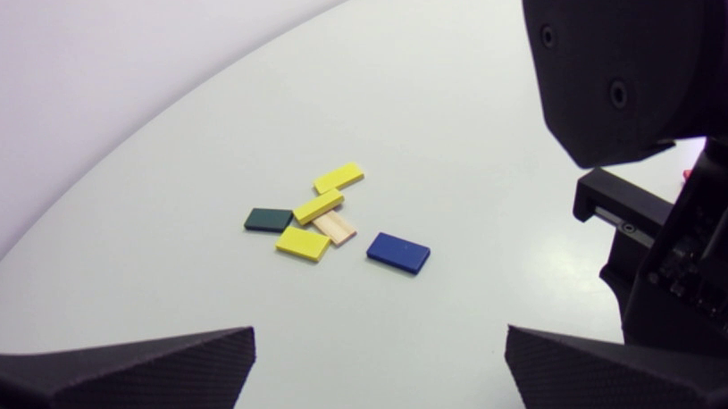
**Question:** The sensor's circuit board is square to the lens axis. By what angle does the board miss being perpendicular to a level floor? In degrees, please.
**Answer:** 44°

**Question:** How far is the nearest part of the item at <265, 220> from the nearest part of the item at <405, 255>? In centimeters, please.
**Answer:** 8cm

